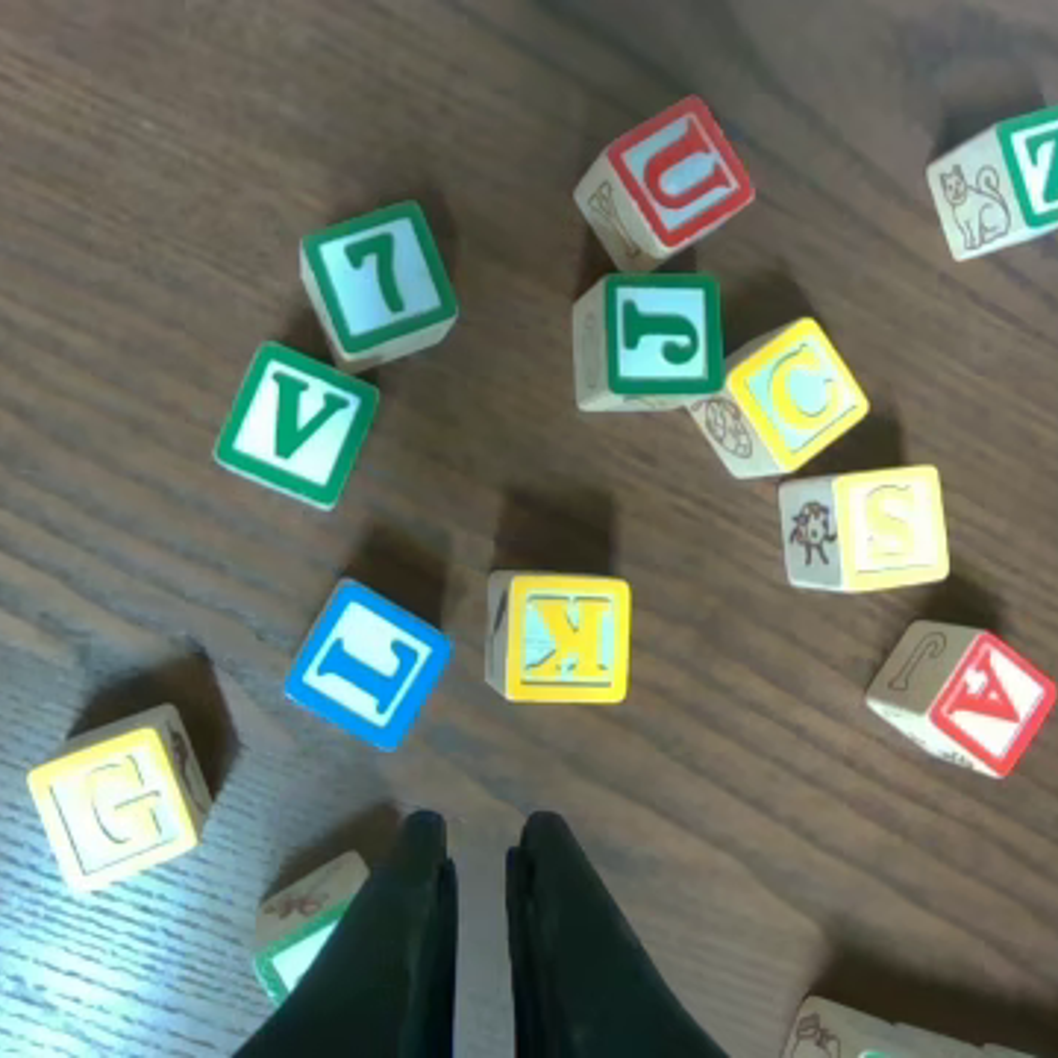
- distance from the block @ (x=665, y=186) to the green-framed cube @ (x=380, y=289)? A rough figure will do.
- Between the block @ (x=665, y=186) and the green-framed cube @ (x=380, y=289), the distance is 8cm.
- What distance is the green-framed cube @ (x=380, y=289) from the camera at? A rough figure will do.
- Relative to the camera, the green-framed cube @ (x=380, y=289) sits at a depth of 22cm.
- From this photo, how wide is the block @ (x=665, y=186)? A rough figure will do.
- The block @ (x=665, y=186) has a width of 4cm.
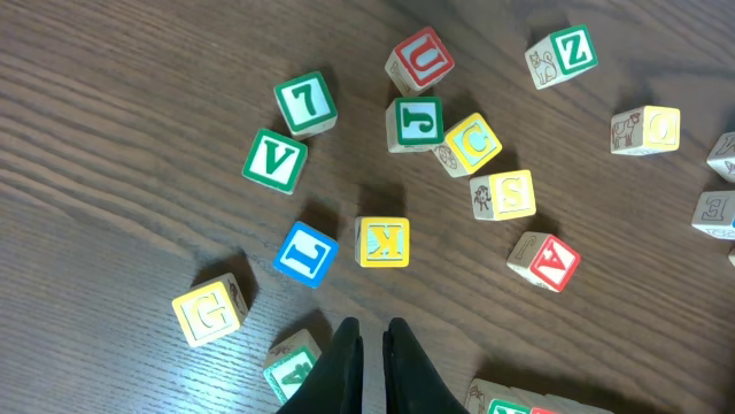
- distance from the yellow cube @ (x=381, y=231) to the green-framed cube @ (x=277, y=156)? A rough figure will do.
- Between the yellow cube @ (x=381, y=231) and the green-framed cube @ (x=277, y=156), the distance is 8cm.
- What distance is the green-framed cube @ (x=277, y=156) from the camera at? A rough figure will do.
- Relative to the camera, the green-framed cube @ (x=277, y=156) sits at a depth of 22cm.
- From this photo, how wide is the yellow cube @ (x=381, y=231)? A rough figure will do.
- The yellow cube @ (x=381, y=231) has a width of 3cm.
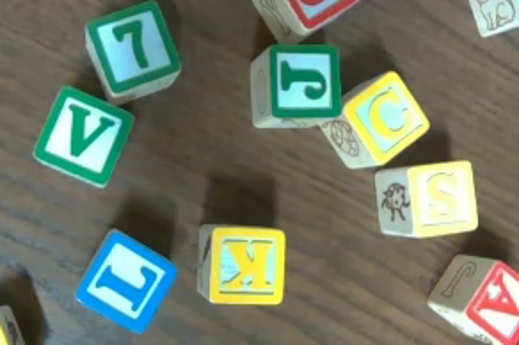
- distance from the blue-framed cube @ (x=128, y=278) to the green-framed cube @ (x=134, y=54)? A rough figure will do.
- Between the blue-framed cube @ (x=128, y=278) and the green-framed cube @ (x=134, y=54), the distance is 9cm.
- What distance is the green-framed cube @ (x=134, y=54) from the camera at? A rough figure will do.
- Relative to the camera, the green-framed cube @ (x=134, y=54) sits at a depth of 22cm.
- From this photo, how wide is the blue-framed cube @ (x=128, y=278)? A rough figure will do.
- The blue-framed cube @ (x=128, y=278) has a width of 3cm.
